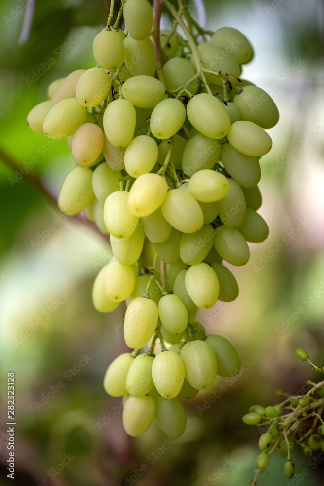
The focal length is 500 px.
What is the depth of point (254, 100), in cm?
27.0
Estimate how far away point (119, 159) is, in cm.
26.2
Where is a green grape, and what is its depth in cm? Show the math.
Pixel: (140, 322)
Edge pixels: (133, 348), (145, 298)
Size in pixels = √((145 − 133)² + (348 − 298)²) = 51 px
True size ≈ 2.7 cm
Depth = focal length × true size ÷ size in pixels = 500 × 2.7 ÷ 51 = 26.5 cm
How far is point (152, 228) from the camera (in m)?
0.256
